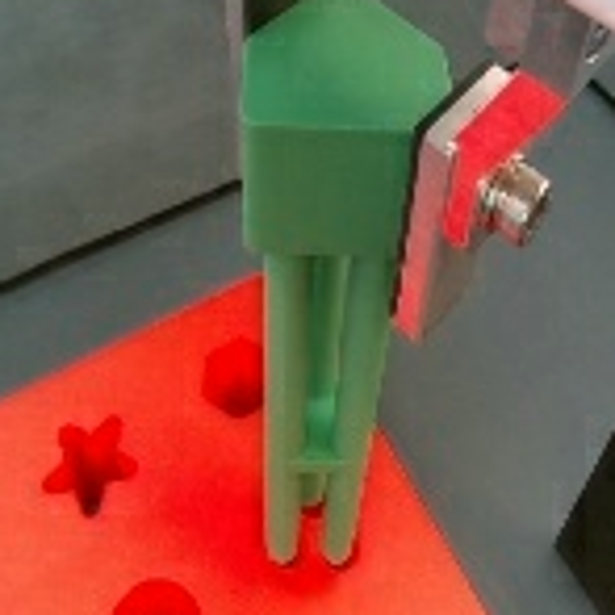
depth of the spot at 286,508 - 20.5 cm.
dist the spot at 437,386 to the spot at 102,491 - 18.0 cm.
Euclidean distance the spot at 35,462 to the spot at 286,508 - 12.5 cm.
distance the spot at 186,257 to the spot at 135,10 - 11.5 cm.
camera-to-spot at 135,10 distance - 39.9 cm.
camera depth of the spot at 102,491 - 29.8 cm.
